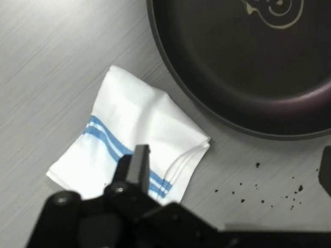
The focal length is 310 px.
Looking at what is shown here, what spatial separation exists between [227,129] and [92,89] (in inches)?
6.79

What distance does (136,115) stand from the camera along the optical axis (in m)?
0.377

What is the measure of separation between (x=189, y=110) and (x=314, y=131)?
5.67 inches

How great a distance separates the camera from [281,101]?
1.247 ft

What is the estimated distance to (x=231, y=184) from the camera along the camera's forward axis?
1.342ft

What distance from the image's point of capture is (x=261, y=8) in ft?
1.185

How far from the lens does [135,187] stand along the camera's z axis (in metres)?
0.116

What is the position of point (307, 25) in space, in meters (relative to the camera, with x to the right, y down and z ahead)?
(0.169, -0.117, 0.367)

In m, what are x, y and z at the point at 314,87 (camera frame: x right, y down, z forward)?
(0.184, -0.045, 0.380)

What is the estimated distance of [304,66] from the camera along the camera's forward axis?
37.7 centimetres

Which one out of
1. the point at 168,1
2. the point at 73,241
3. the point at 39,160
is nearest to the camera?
the point at 73,241

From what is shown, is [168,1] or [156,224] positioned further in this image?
[168,1]

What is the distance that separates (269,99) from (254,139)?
0.055 metres

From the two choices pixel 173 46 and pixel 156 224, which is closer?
pixel 156 224

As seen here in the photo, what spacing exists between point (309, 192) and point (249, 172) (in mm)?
92

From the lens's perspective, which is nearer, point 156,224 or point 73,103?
point 156,224

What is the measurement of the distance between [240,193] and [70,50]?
0.913 ft

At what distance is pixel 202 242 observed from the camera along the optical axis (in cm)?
8.3

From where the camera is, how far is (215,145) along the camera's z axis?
398 mm

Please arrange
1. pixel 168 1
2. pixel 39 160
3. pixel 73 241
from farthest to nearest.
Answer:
1. pixel 39 160
2. pixel 168 1
3. pixel 73 241

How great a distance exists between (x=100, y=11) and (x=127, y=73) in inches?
2.97

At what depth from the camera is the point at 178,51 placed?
35.2 centimetres

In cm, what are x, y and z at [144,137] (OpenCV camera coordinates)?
(-2.5, 1.6, 38.1)
